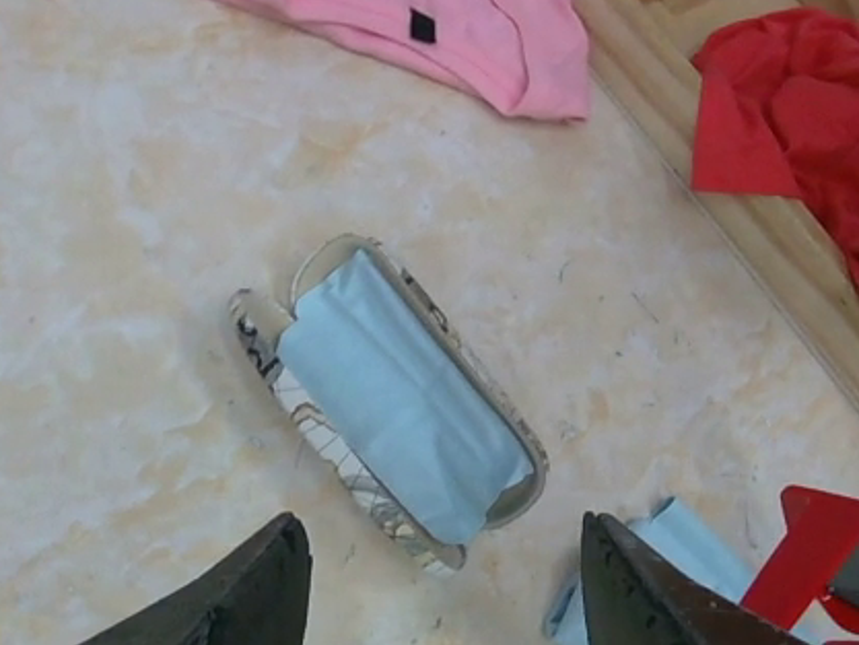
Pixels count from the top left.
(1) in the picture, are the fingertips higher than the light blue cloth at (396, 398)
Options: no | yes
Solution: no
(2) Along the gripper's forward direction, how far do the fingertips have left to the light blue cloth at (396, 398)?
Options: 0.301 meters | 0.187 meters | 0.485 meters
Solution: 0.187 meters
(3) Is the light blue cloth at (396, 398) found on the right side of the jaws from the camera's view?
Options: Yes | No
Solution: No
